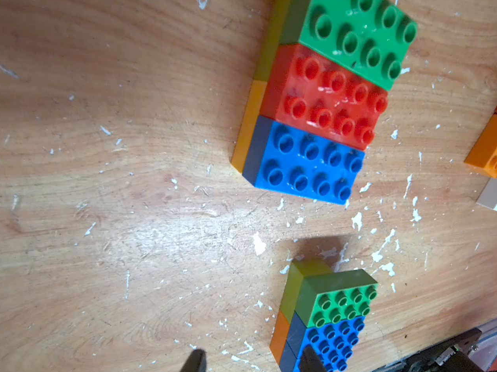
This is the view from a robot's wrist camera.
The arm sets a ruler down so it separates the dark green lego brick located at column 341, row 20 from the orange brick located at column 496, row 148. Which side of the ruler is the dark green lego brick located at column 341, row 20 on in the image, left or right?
Left

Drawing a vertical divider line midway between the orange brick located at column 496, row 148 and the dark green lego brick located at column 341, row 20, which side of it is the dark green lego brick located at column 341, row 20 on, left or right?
Left

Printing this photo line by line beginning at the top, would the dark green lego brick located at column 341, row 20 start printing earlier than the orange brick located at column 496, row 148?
Yes

